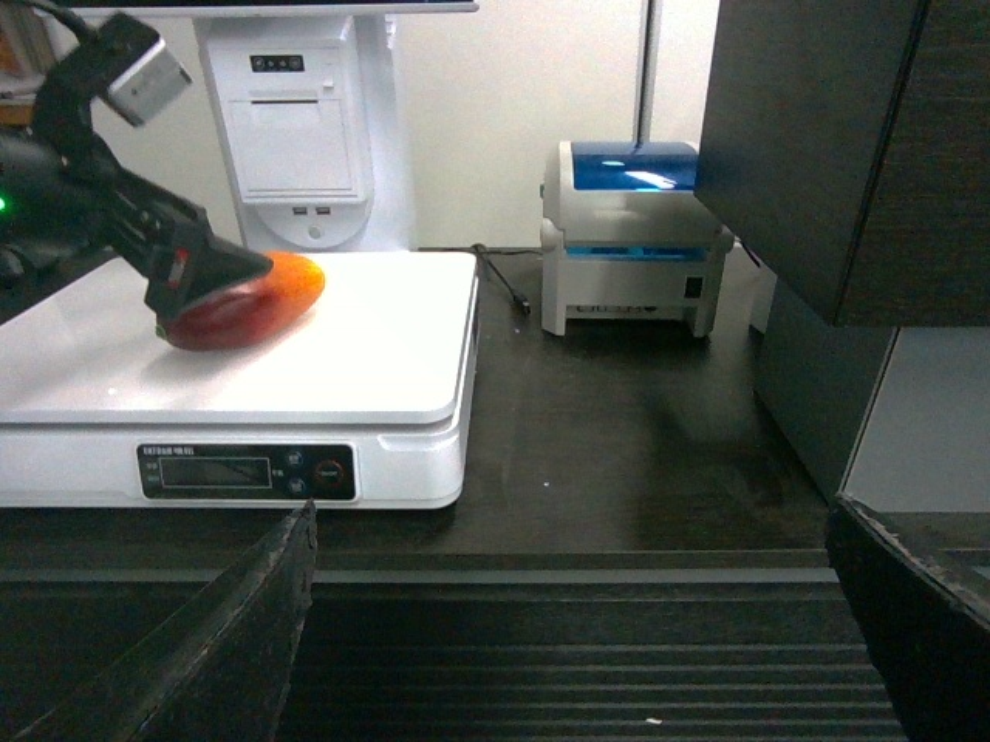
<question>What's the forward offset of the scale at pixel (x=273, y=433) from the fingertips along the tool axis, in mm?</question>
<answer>226 mm in the pointing direction.</answer>
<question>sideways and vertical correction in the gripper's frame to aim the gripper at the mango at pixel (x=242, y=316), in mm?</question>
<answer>To center the mango at pixel (x=242, y=316) on the tool axis, the gripper moves 186 mm to the left and 96 mm down.</answer>
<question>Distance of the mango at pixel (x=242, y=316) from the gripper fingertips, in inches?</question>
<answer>About 14.2 in.</answer>
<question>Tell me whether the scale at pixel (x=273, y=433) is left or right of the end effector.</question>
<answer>Left, as far as I can tell.</answer>
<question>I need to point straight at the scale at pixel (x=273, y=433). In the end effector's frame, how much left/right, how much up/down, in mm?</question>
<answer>The gripper should go 151 mm to the left and 141 mm down.</answer>
